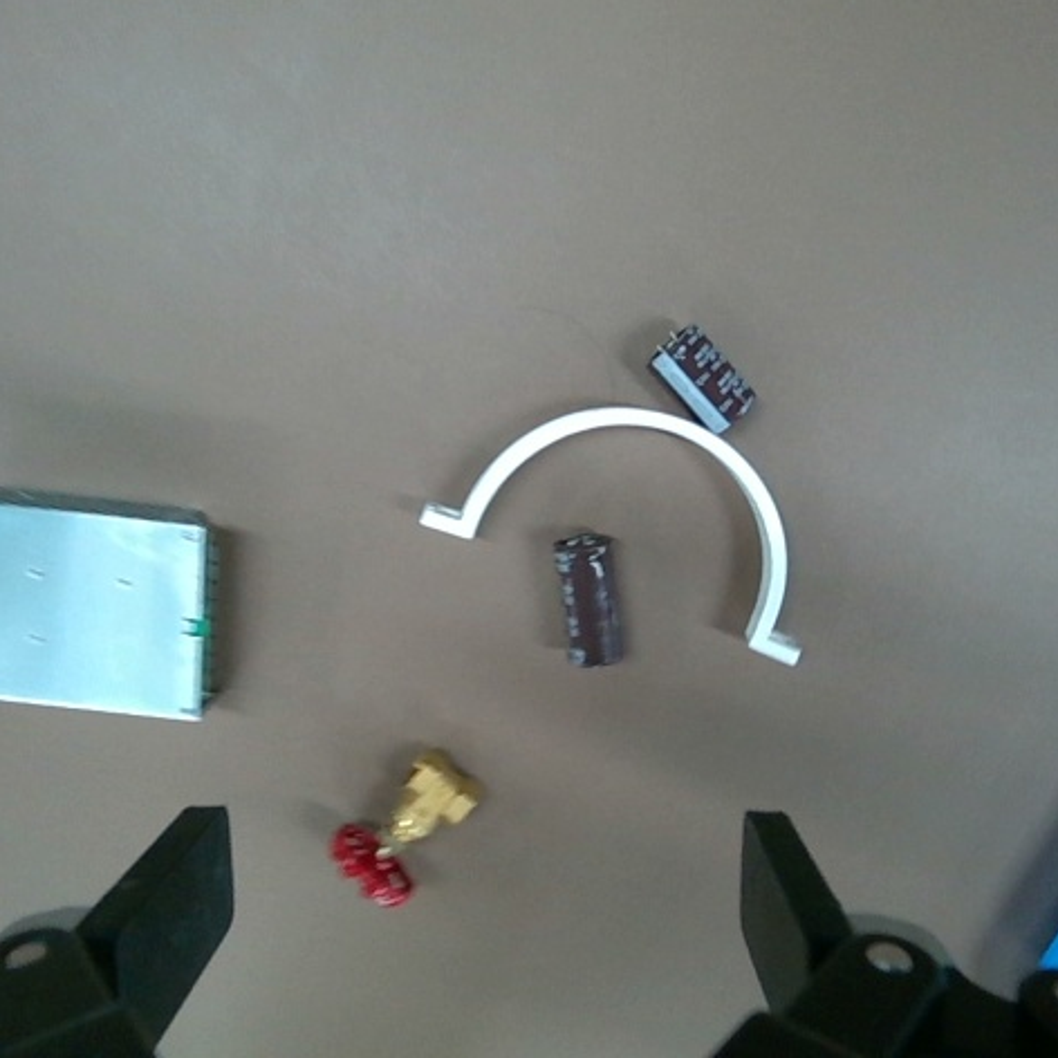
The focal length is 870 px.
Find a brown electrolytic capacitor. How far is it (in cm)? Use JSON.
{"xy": [581, 554], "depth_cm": 42.3}
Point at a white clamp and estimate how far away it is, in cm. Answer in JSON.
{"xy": [456, 521], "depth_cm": 41.5}
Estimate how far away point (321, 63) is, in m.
0.40
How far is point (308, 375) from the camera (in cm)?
42.5
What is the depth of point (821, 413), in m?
0.43
